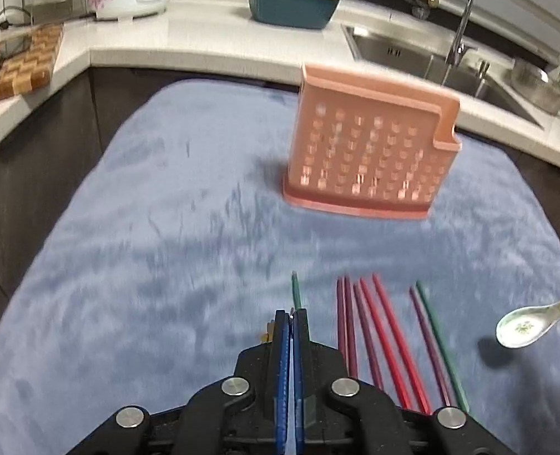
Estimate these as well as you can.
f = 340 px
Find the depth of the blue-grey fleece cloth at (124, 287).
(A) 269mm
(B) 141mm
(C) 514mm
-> (A)
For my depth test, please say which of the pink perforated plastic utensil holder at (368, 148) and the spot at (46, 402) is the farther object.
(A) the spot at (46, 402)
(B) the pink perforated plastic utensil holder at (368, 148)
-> (B)
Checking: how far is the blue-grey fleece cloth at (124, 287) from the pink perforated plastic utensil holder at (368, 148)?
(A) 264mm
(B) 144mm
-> (A)
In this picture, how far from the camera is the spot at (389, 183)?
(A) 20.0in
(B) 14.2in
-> (B)
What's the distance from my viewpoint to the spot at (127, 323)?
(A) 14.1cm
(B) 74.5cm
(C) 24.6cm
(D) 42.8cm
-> (C)
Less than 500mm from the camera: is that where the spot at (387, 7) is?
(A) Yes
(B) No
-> (B)
